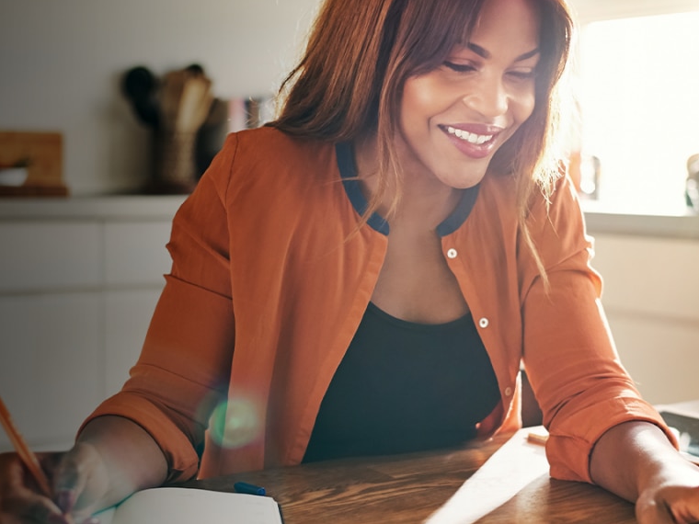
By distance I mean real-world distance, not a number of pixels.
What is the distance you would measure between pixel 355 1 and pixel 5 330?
1.37 metres

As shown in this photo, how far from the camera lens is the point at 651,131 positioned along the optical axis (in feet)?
8.20

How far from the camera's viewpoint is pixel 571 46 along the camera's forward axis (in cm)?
108

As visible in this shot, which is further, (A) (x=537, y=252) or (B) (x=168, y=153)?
(B) (x=168, y=153)

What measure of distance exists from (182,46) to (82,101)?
273 millimetres

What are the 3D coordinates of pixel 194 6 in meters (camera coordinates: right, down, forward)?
(-0.38, -0.62, 2.48)

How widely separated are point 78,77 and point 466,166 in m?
1.56

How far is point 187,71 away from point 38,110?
35 centimetres

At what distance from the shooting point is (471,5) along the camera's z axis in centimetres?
103

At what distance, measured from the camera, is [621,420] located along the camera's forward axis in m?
0.89

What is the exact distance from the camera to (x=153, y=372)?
92 cm

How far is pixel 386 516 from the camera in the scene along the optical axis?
756mm

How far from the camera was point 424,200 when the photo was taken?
3.67ft

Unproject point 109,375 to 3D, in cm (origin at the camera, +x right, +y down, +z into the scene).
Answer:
(-53, 25, 228)

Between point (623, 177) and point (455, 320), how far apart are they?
64.0 inches

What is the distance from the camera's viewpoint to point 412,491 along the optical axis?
2.67ft

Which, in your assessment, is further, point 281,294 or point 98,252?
point 98,252

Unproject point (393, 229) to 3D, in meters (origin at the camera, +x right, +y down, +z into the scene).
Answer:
(0.05, -0.04, 1.10)

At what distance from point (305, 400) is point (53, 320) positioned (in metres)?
1.25

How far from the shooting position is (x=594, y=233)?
208 centimetres

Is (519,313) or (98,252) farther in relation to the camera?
(98,252)
